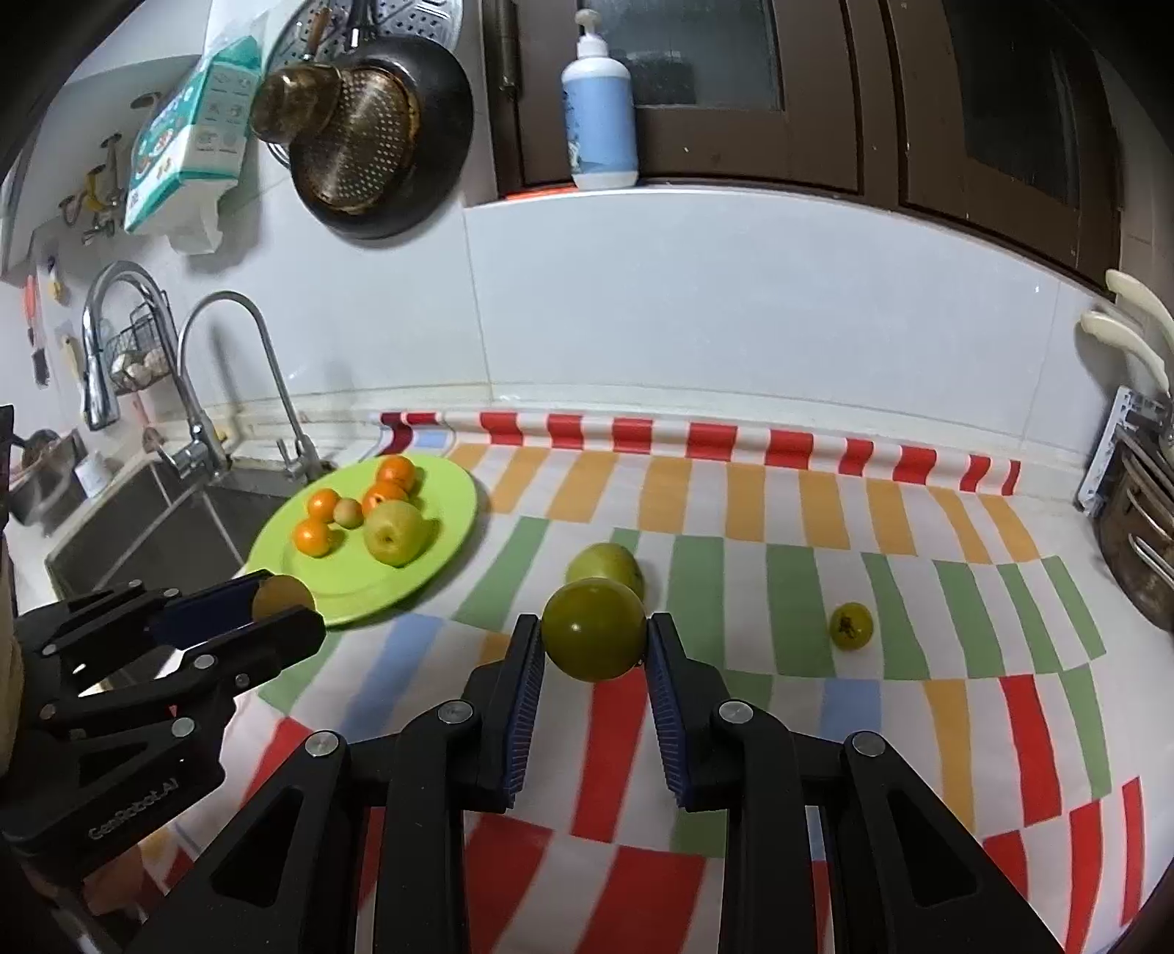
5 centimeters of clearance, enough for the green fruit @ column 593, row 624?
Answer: Yes
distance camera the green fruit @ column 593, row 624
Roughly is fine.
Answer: 11 centimeters
